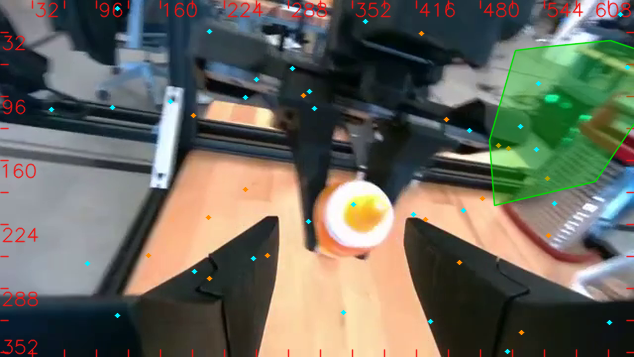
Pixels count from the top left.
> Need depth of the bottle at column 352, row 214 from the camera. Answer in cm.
13.1 centimeters
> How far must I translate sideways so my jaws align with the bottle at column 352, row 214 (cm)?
Right by 0.4 centimeters
